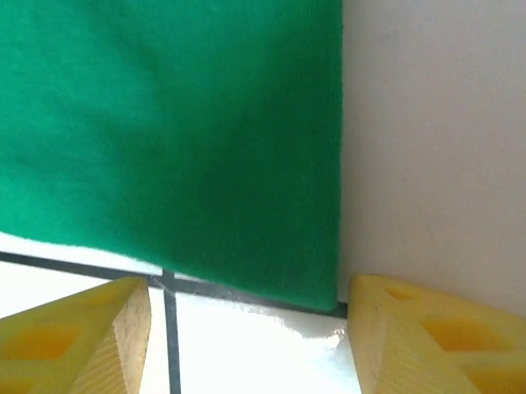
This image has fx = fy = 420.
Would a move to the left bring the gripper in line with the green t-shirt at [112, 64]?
yes
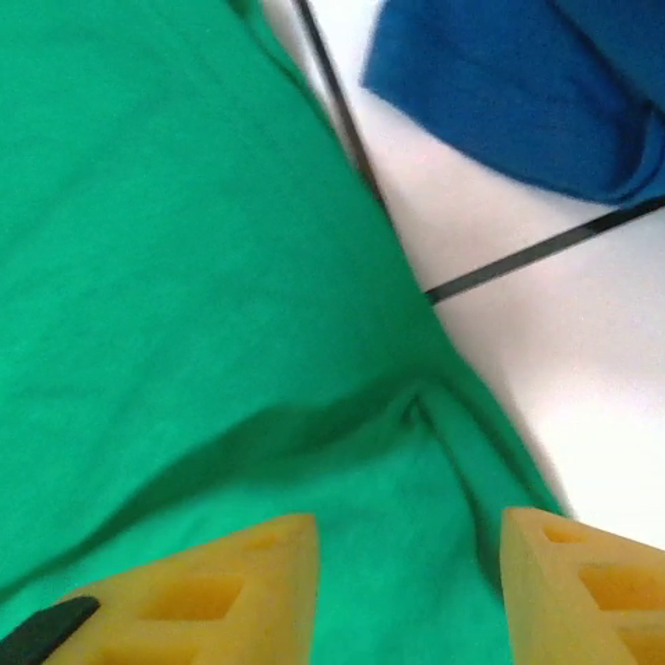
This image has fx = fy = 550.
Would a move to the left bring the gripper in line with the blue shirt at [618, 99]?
no
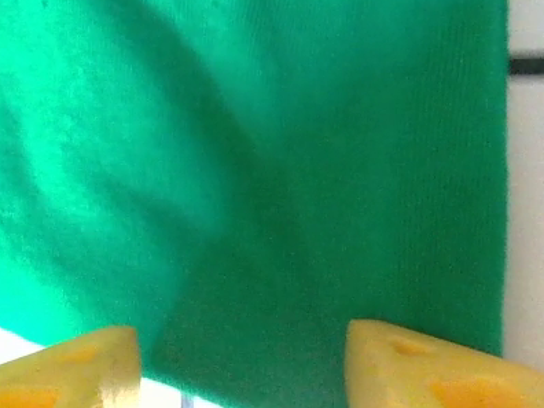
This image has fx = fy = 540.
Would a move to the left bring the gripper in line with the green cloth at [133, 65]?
yes
